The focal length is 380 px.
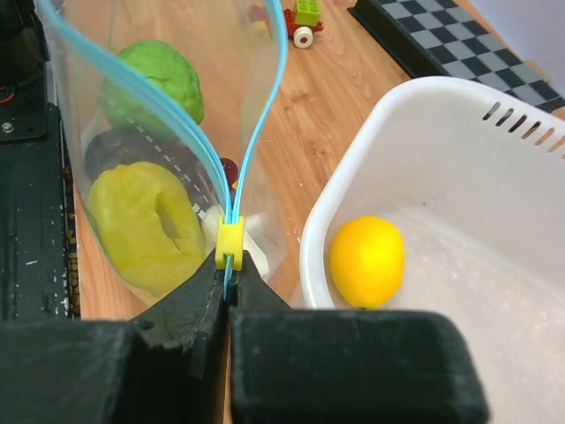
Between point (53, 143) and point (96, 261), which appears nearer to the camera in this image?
point (96, 261)

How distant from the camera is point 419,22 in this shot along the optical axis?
1.926 feet

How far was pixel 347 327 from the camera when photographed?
0.113ft

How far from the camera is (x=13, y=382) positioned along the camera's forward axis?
1.14 inches

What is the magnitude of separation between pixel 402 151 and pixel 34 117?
14.94 inches

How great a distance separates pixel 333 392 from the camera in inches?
1.21

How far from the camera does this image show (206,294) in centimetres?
9.4

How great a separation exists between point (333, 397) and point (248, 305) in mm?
59

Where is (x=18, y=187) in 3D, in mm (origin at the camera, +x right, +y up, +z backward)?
(-256, 24, -342)

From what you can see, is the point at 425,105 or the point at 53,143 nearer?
the point at 425,105

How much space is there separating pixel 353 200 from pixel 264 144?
13.2 centimetres

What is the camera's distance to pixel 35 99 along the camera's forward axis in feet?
1.277

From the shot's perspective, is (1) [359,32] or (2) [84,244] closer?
(2) [84,244]

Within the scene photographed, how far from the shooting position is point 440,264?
0.412m

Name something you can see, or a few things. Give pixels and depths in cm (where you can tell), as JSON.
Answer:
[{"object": "zipper", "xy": [249, 154]}, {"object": "yellow slider", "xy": [228, 245], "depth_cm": 11.1}, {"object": "yellow fruit", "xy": [136, 224]}, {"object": "green pear", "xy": [154, 75]}]

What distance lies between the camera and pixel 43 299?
0.301m

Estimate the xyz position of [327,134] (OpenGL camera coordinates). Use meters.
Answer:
(0.055, 0.096, -0.476)

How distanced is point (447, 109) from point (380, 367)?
349 mm
